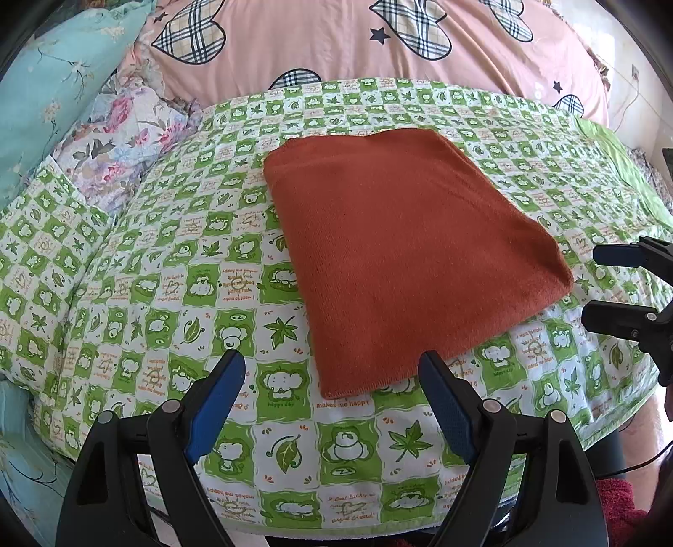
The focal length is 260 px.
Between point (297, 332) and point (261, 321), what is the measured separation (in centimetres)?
3.3

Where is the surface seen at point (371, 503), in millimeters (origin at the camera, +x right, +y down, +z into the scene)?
(27, 148, 125)

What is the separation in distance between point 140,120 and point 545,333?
0.739 m

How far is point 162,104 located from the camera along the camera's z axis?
15.78 inches

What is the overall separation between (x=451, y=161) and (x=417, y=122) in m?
0.208

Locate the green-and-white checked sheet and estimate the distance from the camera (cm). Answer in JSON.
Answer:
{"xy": [177, 294], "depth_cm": 22.8}

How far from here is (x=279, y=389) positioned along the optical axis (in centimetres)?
17.0

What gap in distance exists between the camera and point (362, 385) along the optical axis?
0.467 feet

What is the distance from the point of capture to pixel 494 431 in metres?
0.057

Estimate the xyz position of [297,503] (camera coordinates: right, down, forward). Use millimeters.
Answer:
(-22, 143, 122)

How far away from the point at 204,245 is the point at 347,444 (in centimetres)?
24.4

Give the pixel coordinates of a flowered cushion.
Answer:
[121,139]

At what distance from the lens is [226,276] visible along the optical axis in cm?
23.3

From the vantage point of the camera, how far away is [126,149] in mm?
351

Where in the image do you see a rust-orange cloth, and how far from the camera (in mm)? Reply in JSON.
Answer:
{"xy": [404, 252], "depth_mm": 189}

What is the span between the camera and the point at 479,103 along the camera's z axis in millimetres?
422

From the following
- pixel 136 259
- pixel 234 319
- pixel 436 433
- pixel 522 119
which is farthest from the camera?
pixel 522 119

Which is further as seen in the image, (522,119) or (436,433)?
(522,119)

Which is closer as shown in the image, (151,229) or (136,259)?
(136,259)

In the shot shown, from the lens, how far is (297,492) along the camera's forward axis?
125mm
